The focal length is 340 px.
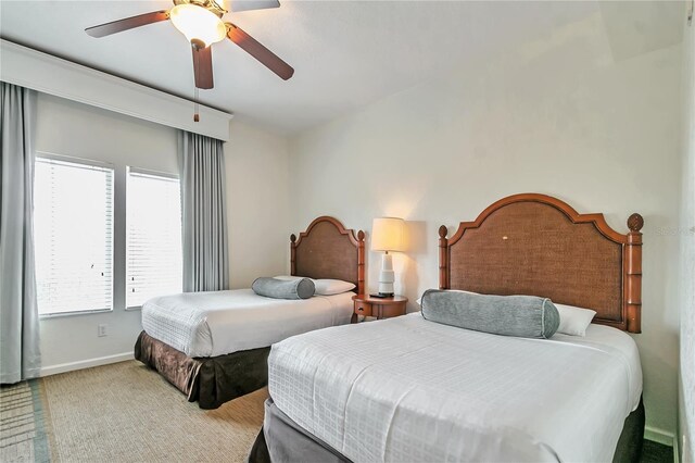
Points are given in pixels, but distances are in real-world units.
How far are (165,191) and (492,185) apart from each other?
10.9ft

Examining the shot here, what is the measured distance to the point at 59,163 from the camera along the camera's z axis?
3127 mm

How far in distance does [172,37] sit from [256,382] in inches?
107

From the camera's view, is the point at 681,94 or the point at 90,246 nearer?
the point at 681,94

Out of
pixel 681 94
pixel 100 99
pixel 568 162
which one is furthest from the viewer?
pixel 100 99

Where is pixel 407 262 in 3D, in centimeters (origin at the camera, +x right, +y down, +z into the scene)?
(59, 30, 334)

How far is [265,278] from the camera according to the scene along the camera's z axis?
11.9 feet

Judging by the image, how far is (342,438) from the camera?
4.21ft

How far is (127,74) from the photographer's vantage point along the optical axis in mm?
3145

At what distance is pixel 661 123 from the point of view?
206 centimetres

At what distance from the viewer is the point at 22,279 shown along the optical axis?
2805mm

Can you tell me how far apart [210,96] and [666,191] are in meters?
3.85

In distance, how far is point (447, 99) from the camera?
307 centimetres

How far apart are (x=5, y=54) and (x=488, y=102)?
385 centimetres

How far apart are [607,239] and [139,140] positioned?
4.22 meters

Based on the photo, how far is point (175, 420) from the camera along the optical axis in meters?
2.27

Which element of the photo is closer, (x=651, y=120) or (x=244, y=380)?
(x=651, y=120)

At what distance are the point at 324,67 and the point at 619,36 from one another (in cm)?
207

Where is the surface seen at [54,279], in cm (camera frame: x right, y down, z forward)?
(-263, 43, 306)

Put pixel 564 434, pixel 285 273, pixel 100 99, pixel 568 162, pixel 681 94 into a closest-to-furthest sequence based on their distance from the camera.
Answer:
pixel 564 434 → pixel 681 94 → pixel 568 162 → pixel 100 99 → pixel 285 273

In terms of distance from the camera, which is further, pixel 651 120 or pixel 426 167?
pixel 426 167

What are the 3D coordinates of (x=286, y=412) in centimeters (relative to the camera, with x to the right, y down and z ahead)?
(-28, 84, 158)

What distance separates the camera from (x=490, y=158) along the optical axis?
278cm
